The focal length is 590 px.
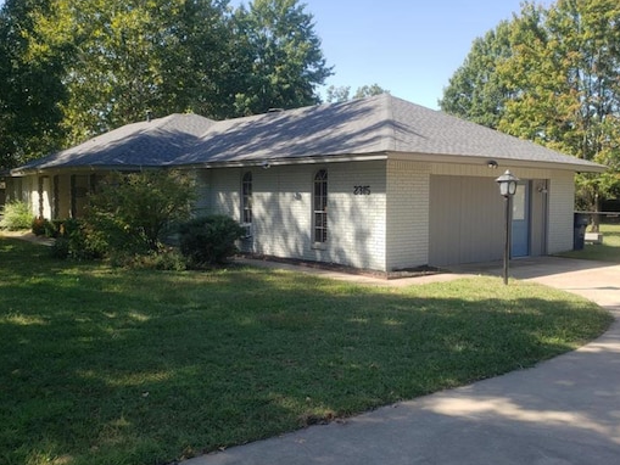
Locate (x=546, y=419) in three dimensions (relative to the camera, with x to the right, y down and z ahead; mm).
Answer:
(1806, 1428, 4522)

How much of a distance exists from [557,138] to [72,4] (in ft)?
82.9

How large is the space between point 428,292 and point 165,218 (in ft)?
21.5

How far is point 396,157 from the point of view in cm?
1157

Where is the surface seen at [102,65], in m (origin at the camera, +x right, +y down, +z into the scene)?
(-11.12, -9.01, 32.07)

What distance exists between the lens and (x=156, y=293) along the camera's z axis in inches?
375

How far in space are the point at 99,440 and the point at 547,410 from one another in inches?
133

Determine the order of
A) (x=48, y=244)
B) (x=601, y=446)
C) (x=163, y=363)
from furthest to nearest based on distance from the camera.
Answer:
(x=48, y=244) → (x=163, y=363) → (x=601, y=446)

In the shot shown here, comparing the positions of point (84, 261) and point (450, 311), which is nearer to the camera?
point (450, 311)

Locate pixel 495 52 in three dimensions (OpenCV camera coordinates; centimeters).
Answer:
(1460, -1417, 4628)

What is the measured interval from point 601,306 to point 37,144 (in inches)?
1185

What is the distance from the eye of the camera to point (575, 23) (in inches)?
992

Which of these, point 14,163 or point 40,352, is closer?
point 40,352

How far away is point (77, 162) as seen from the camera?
19651mm

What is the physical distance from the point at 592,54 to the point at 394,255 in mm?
18377

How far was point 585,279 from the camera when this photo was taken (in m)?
11.9

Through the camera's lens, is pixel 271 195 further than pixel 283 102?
No

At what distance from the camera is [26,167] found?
24.5 metres

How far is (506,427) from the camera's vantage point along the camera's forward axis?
437 centimetres

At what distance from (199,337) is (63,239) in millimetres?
9422

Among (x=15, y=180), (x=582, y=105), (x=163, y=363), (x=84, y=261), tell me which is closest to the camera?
(x=163, y=363)

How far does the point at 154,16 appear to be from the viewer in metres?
31.1

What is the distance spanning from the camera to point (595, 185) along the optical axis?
86.1ft
